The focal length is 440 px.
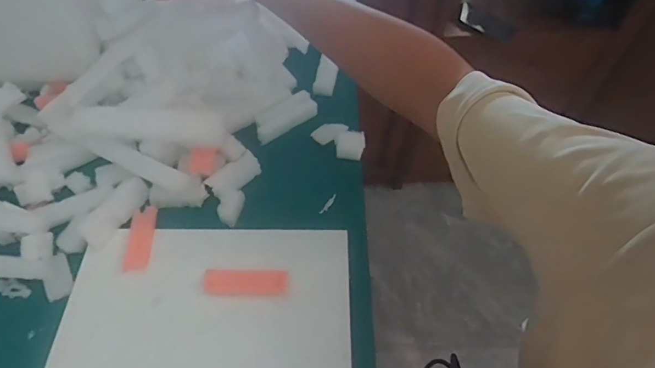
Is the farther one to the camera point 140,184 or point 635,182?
point 140,184

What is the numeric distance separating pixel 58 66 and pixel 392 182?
40.15 inches

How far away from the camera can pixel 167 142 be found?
54.2 centimetres

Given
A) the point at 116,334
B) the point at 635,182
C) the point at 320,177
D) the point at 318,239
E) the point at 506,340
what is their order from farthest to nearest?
the point at 506,340 → the point at 320,177 → the point at 318,239 → the point at 116,334 → the point at 635,182

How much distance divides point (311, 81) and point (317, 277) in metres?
0.310

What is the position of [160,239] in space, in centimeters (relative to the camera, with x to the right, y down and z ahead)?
(-19.3, 6.5, 49.7)

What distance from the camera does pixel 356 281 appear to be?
0.479 meters

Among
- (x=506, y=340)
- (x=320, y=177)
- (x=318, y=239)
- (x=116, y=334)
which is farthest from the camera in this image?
(x=506, y=340)

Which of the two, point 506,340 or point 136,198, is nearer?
point 136,198

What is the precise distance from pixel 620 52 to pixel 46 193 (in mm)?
1252

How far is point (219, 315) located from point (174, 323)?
0.045 m

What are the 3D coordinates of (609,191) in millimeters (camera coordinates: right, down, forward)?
(166, 4, 261)

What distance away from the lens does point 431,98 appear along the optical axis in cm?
40.3

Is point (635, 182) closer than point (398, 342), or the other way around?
point (635, 182)

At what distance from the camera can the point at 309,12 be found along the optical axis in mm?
422

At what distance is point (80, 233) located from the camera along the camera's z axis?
1.623 feet

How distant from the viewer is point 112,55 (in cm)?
58.8

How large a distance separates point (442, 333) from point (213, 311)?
2.986 feet

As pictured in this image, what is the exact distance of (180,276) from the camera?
47.0 centimetres

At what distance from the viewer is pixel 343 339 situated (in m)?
0.437

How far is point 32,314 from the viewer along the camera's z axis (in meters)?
0.452

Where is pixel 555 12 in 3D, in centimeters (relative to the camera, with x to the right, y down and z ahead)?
(53.1, -39.8, 103.4)

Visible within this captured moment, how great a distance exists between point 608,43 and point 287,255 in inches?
39.59
